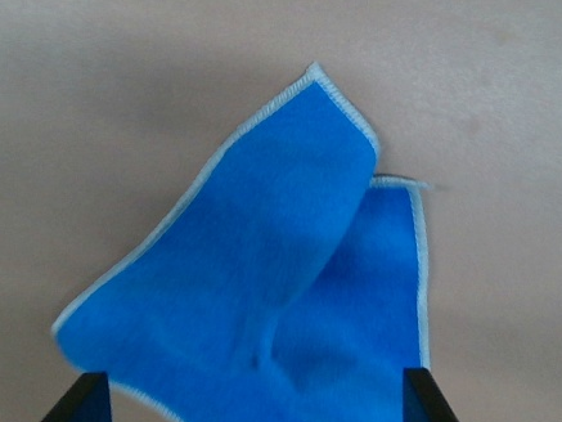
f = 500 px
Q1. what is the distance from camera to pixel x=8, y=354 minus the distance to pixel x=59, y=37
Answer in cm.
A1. 5.2 centimeters

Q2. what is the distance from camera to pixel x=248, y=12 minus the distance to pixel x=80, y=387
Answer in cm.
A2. 11.7 centimeters

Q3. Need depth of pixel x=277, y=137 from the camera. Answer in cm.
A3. 26.3 centimeters

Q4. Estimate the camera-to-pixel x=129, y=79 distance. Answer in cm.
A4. 27.0 centimeters

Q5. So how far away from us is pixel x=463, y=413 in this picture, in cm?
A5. 29.5 centimeters

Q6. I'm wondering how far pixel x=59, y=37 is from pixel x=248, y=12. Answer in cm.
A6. 10.5 centimeters

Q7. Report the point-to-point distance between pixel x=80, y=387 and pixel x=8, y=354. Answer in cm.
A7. 22.2 centimeters

